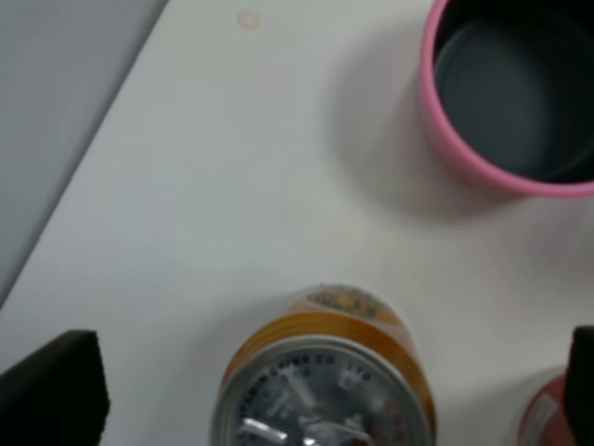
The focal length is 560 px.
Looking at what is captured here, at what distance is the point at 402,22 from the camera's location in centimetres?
21.0

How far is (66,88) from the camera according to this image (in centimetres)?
21.7

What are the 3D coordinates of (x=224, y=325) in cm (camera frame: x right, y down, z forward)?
(-2.6, 3.9, 20.8)

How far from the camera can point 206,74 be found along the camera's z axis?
215 mm

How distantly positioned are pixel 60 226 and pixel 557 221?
0.182 meters

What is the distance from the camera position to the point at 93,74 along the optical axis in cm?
22.3

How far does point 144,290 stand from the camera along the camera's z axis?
21.3 centimetres

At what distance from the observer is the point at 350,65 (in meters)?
0.209

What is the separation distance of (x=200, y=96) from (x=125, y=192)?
4.7 centimetres

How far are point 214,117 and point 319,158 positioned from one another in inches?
1.69

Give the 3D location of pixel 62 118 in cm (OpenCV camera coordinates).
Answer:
(-9.0, -3.9, 22.0)

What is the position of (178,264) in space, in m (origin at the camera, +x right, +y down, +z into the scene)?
(-0.044, 0.017, 0.212)

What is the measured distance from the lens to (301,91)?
21.0 cm

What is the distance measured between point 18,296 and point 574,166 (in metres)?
0.216

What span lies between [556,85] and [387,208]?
8.2 cm

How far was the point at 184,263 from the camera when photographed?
21.2cm

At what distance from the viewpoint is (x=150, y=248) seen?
0.701ft

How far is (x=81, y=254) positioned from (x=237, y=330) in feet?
0.220
